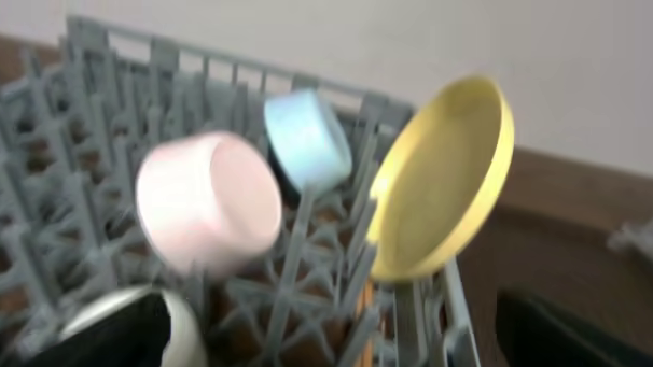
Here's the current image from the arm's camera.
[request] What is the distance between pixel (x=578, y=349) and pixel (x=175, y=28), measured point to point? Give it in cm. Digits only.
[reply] 63.5
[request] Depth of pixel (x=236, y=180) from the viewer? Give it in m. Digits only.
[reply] 0.258
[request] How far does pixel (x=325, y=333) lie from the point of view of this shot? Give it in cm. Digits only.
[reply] 28.1
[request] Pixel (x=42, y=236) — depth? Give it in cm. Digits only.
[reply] 28.7
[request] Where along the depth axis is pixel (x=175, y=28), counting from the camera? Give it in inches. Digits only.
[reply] 21.9
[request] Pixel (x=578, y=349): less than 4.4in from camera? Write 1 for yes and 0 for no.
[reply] 1
